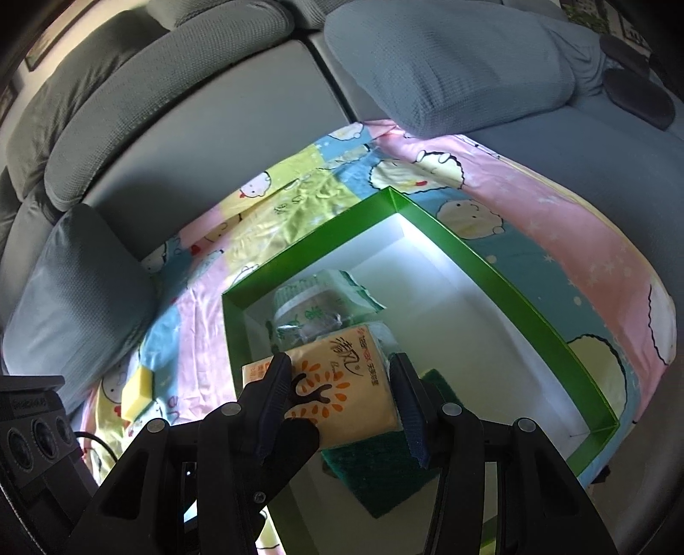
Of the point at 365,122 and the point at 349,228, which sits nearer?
the point at 349,228

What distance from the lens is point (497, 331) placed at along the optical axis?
19.0 centimetres

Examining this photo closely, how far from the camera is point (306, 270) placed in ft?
0.887

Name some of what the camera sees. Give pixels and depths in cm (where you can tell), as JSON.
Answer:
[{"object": "glossy green cardboard box", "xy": [492, 265]}, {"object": "soft orange plastic-wrapped tissue pack", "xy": [342, 384], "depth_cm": 11.3}]

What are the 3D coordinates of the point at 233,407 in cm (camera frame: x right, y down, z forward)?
(-3.7, 4.0, 7.9)

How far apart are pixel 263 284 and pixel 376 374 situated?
18.2 cm

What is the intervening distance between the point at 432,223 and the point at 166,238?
1.939 feet

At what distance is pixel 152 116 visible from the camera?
362 mm

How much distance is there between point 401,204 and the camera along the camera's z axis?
239 millimetres

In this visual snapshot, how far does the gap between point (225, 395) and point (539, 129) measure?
727 millimetres

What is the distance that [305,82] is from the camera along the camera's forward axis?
1.456 feet

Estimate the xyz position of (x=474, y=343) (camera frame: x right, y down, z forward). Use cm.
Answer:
(11.2, 4.3, 19.6)

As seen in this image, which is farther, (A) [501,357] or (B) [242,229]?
(B) [242,229]

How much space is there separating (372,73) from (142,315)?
640mm

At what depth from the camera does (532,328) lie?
133mm

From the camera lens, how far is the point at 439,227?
0.630 ft

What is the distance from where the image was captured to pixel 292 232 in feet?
1.287

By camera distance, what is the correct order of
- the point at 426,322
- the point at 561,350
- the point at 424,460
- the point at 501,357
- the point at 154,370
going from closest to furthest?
the point at 424,460
the point at 561,350
the point at 501,357
the point at 426,322
the point at 154,370
